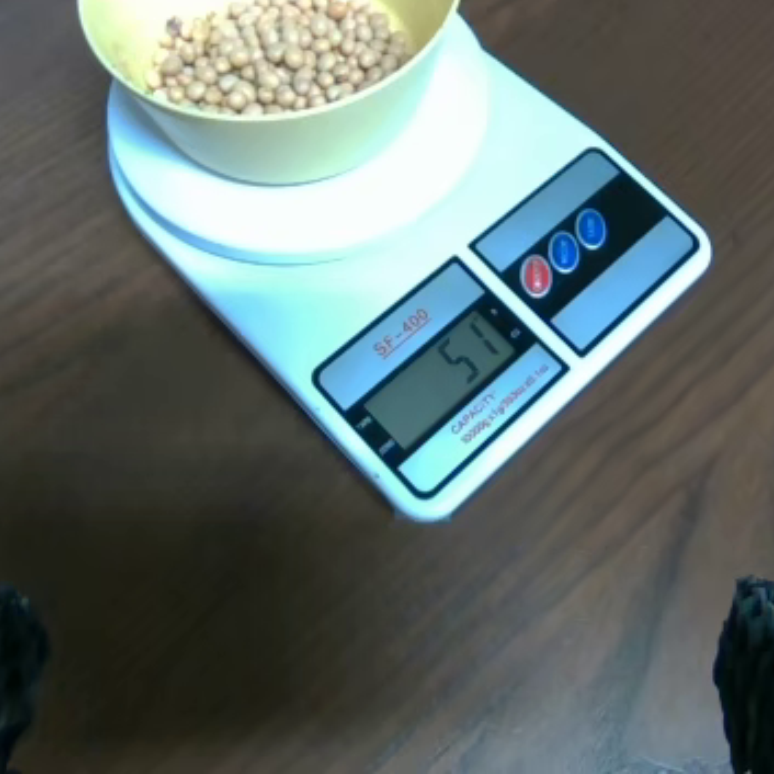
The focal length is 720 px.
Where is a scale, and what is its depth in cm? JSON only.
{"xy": [441, 281], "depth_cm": 24.4}
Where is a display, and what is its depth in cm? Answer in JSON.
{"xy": [465, 356], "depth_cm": 23.5}
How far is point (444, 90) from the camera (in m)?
0.26
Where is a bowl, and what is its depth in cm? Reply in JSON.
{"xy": [290, 148], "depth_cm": 21.3}
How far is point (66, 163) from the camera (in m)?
0.29
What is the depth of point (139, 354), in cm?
25.7
